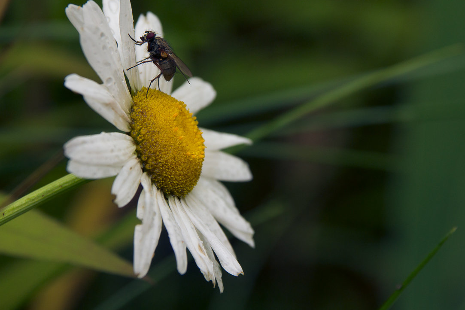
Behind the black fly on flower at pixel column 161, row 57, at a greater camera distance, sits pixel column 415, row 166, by 0.04 m.
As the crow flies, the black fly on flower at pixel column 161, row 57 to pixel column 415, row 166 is 0.07 m.
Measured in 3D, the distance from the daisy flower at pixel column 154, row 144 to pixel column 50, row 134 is 0.05 m.
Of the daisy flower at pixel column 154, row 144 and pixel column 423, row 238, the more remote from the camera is pixel column 423, row 238.
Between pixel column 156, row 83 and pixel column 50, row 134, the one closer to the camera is pixel column 156, row 83.
